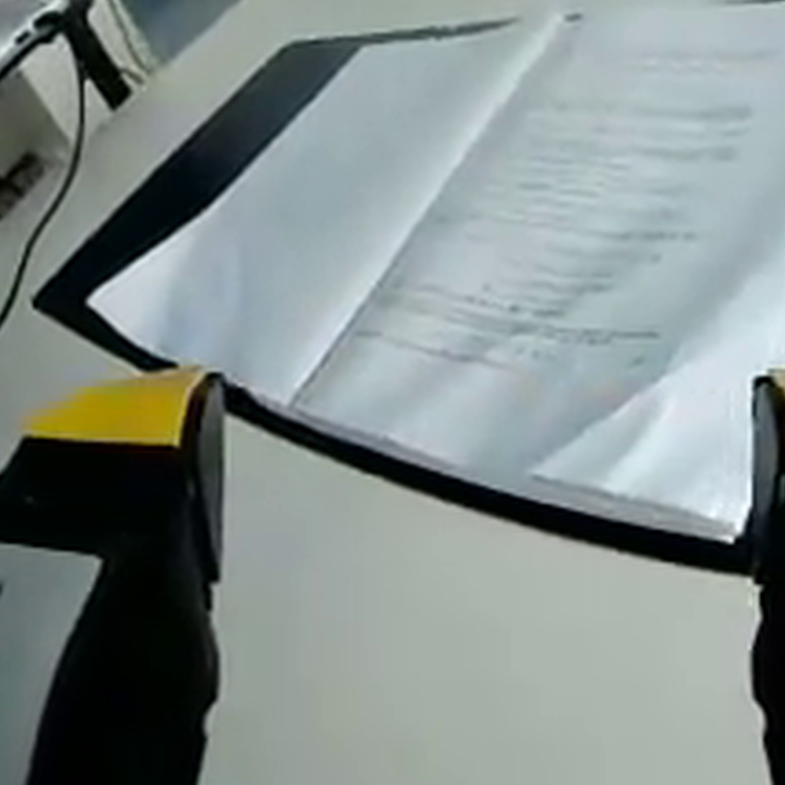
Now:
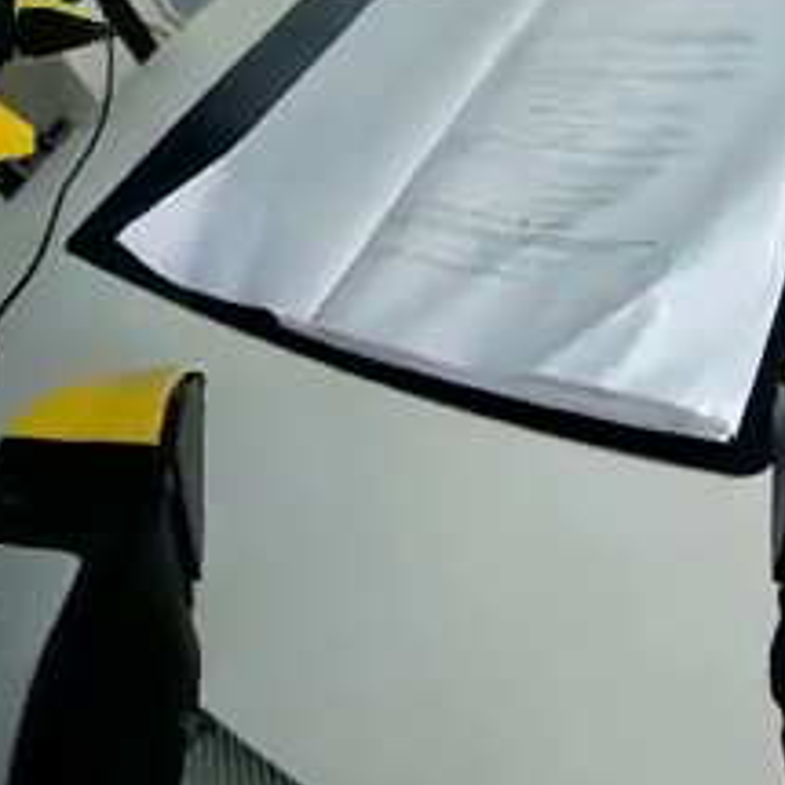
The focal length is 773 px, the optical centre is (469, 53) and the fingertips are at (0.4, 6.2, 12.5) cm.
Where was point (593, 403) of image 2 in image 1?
[593, 502]
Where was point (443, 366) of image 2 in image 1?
[435, 459]
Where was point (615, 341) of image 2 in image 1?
[616, 439]
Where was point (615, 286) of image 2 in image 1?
[615, 381]
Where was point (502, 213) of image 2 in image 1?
[492, 298]
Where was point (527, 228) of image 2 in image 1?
[519, 314]
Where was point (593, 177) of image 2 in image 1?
[589, 260]
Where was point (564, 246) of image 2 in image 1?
[559, 335]
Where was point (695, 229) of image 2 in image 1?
[697, 320]
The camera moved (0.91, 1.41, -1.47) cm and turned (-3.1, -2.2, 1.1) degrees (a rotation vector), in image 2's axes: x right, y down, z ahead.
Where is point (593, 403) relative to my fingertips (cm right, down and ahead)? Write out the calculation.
Match in image 1: (593, 502)
Lens distortion: too large to triangulate
Depth: about 22.8 cm
Right of the camera: about 4.0 cm
Down from the camera: about 11.2 cm
Offset = (right, down, depth) - fingertips = (4.0, 11.2, 22.8) - (0.4, 6.2, 12.5) = (3.6, 5.0, 10.3) cm
If I closed now, would that point be between the fingertips? no
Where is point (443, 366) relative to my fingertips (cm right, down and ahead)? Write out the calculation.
Match in image 1: (435, 459)
Lens distortion: too large to triangulate
Depth: about 26.7 cm
Right of the camera: about -1.0 cm
Down from the camera: about 11.5 cm
Offset = (right, down, depth) - fingertips = (-1.0, 11.5, 26.7) - (0.4, 6.2, 12.5) = (-1.4, 5.3, 14.2) cm
If I closed now, would that point be between the fingertips? no
